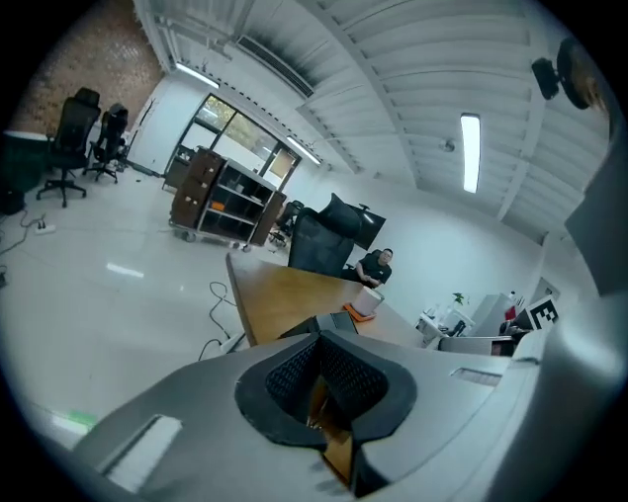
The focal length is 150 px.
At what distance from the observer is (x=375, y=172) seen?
3105 mm

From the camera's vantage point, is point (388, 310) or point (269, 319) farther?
point (388, 310)

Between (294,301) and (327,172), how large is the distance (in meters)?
4.454

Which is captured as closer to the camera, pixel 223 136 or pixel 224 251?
pixel 224 251

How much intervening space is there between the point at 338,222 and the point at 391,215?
2.215 meters

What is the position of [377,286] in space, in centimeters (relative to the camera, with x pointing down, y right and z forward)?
(50.3, 90.3, 200.7)

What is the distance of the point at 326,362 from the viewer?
0.092 meters

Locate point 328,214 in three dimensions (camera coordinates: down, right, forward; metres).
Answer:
(-0.180, 0.074, 0.727)

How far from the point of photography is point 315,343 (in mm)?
96

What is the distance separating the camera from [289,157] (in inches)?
149.45

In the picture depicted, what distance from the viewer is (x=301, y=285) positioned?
20.72 inches

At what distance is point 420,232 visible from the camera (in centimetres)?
211.2

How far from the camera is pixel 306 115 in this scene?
227.6 cm

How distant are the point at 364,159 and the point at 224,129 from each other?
3.389m

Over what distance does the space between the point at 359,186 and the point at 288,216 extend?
5.864 ft

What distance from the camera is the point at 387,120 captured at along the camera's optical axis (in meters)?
1.564

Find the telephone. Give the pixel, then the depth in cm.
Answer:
(329, 319), 24.1 cm
